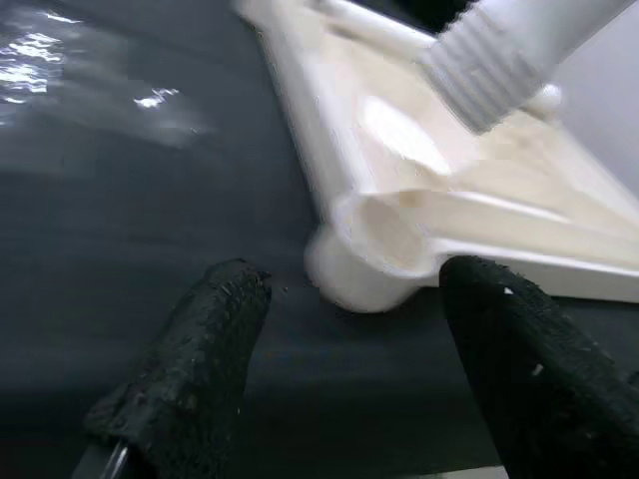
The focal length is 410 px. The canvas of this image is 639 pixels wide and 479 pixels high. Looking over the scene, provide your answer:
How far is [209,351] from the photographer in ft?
0.205

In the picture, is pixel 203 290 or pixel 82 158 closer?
pixel 203 290

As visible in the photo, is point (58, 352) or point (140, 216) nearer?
point (58, 352)

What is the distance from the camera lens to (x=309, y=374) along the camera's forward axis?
0.173 meters

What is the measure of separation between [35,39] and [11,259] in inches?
6.23

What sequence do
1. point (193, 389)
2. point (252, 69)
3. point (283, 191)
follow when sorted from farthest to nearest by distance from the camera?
point (252, 69)
point (283, 191)
point (193, 389)

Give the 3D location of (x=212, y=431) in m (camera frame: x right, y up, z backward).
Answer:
(-0.018, -0.030, -0.064)

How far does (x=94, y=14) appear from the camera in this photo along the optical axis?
0.286 m

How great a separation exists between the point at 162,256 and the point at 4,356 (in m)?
0.066

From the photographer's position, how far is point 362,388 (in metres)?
0.182

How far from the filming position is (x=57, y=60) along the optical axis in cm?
23.2

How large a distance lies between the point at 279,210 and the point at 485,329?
0.161 m

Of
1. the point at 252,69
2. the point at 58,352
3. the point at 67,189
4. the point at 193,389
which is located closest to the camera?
the point at 193,389

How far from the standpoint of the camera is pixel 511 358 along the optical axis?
0.066 metres

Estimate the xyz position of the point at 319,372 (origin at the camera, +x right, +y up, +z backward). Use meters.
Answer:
(-0.002, -0.057, -0.175)

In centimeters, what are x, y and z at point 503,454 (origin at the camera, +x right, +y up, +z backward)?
(3.2, -3.8, -7.1)

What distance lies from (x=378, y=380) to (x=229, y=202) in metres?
0.118

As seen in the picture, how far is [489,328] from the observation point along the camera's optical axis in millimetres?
74

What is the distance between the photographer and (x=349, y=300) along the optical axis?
190mm

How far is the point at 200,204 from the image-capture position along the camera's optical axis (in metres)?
0.209

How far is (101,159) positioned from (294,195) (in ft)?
0.332

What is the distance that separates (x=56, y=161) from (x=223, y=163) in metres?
0.082

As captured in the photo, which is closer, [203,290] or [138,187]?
[203,290]
